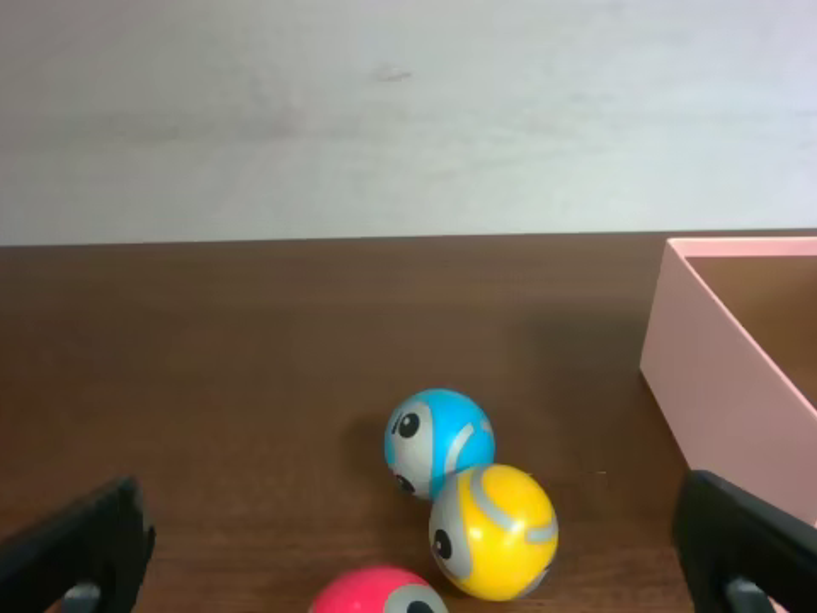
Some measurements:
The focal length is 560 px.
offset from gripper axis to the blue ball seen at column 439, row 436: right 0.5 inches, down 4.2 inches
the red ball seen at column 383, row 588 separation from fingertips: 5.1 inches
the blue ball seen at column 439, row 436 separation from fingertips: 7.2 inches
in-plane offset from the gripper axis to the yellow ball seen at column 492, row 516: right 1.3 inches, down 4.3 inches
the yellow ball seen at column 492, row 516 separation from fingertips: 5.9 inches
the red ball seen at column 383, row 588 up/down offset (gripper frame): down 4.3 inches
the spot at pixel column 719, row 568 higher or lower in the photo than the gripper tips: lower
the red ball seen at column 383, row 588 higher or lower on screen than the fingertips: lower
